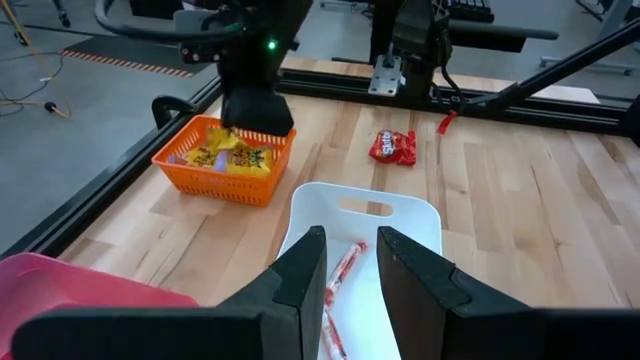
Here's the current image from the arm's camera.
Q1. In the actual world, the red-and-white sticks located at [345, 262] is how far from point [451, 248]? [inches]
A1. 5.0 in

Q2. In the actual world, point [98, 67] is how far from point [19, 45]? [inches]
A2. 40.7 in

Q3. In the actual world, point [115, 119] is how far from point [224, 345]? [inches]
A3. 100.0 in

